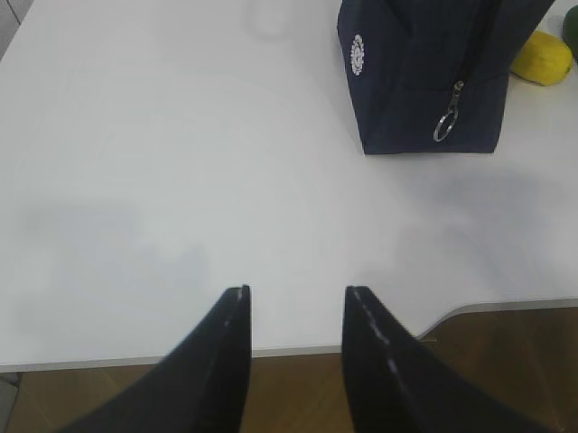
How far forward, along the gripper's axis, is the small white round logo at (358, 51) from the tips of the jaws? Approx. 30.7 centimetres.
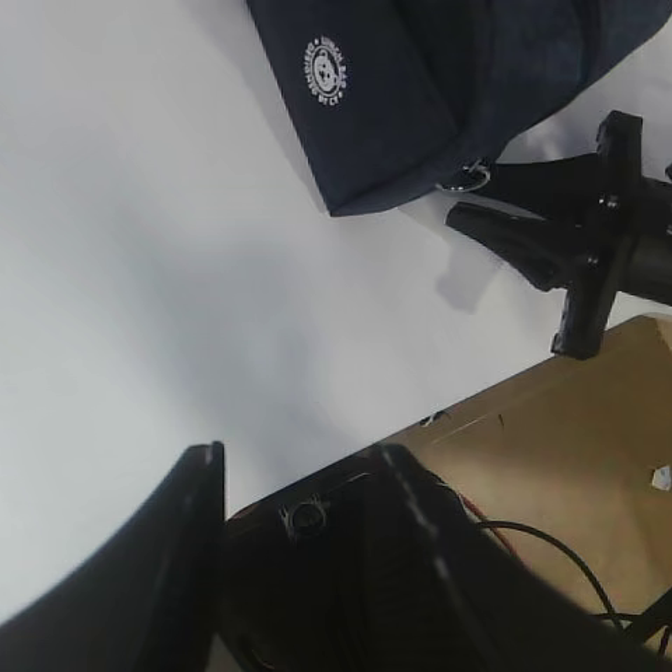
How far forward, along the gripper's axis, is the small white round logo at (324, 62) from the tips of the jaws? Approx. 29.9 centimetres.
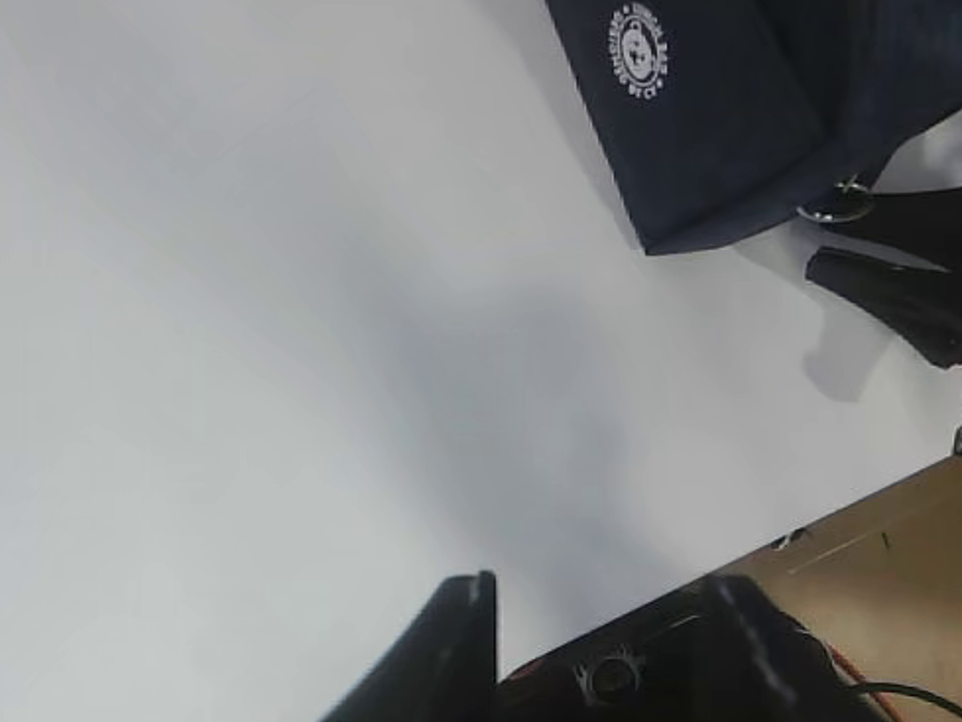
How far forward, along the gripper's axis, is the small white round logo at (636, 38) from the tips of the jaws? Approx. 30.1 centimetres.
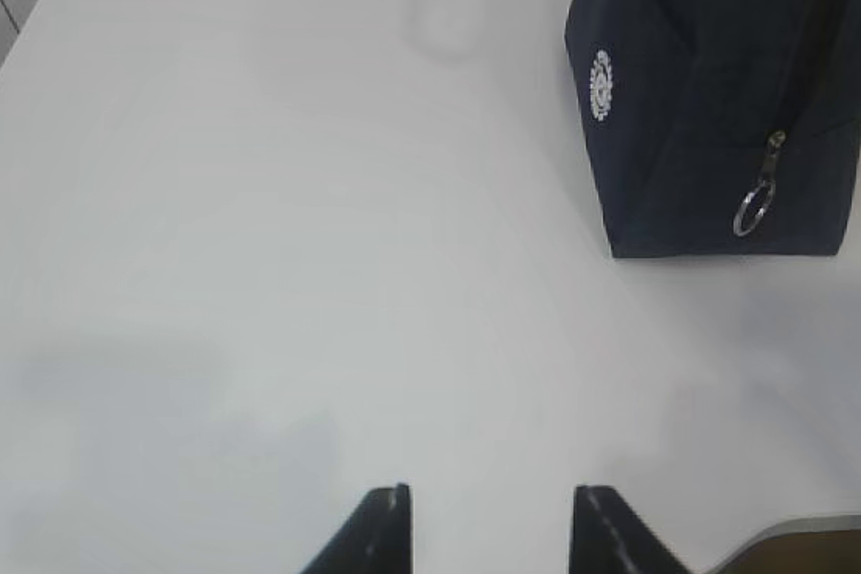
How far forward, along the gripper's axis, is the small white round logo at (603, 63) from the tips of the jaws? Approx. 30.6 centimetres.
